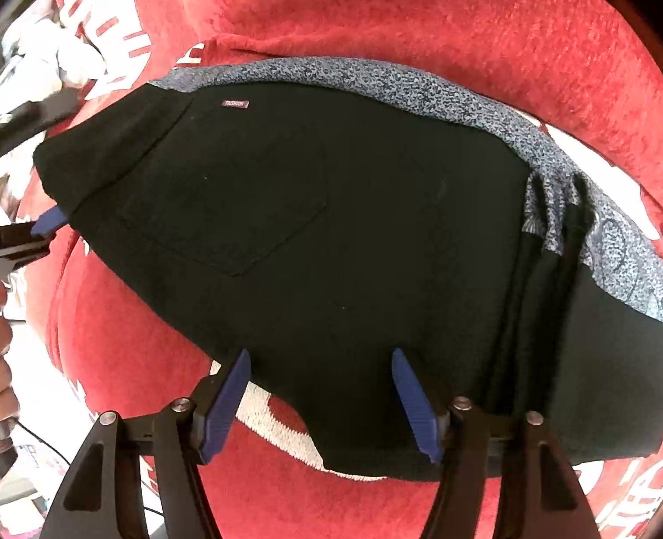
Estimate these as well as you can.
### Now determine: the spot at pixel (260, 92) or the spot at pixel (499, 268), which is farther from the camera? Use a full sentence.
Between the spot at pixel (499, 268) and the spot at pixel (260, 92), the one that lies farther from the camera is the spot at pixel (260, 92).

### Report the depth value at the spot at pixel (357, 364). Use a full sentence.
The spot at pixel (357, 364) appears at a camera distance of 11.7 cm.

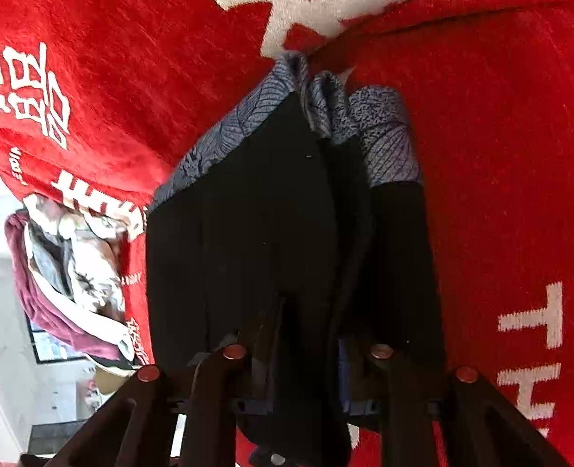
### Now determine: the spot at pixel (222, 15) or the spot at pixel (498, 255), which is farther from the camera? Use a full sentence.
Between the spot at pixel (498, 255) and the spot at pixel (222, 15), the one that lies farther from the camera is the spot at pixel (222, 15).

### Report the depth value at the spot at pixel (426, 119). Use a full sentence.
The spot at pixel (426, 119) appears at a camera distance of 13.3 cm.

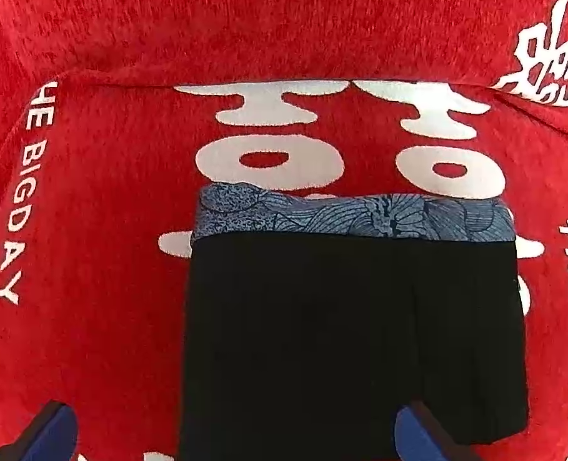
### Now determine: the spot at pixel (380, 88) or the spot at pixel (365, 299), which is farther from the camera? Use a full sentence.
Between the spot at pixel (365, 299) and the spot at pixel (380, 88), the one that lies farther from the camera is the spot at pixel (380, 88).

### Report the depth value at the spot at pixel (226, 59). Use a full sentence.
The spot at pixel (226, 59) appears at a camera distance of 37.4 cm.

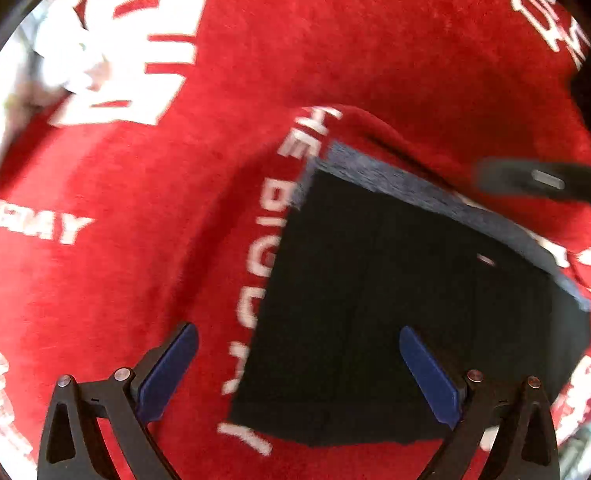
### Now determine: the spot at pixel (234, 274) or the spot at pixel (308, 420), which is farther from the camera? Use a full sentence.
Between the spot at pixel (308, 420) and the spot at pixel (234, 274), the one that lies farther from the camera is the spot at pixel (234, 274).

### Report the depth value at the spot at pixel (220, 260). Use a full sentence.
The spot at pixel (220, 260) appears at a camera distance of 13.6 cm.

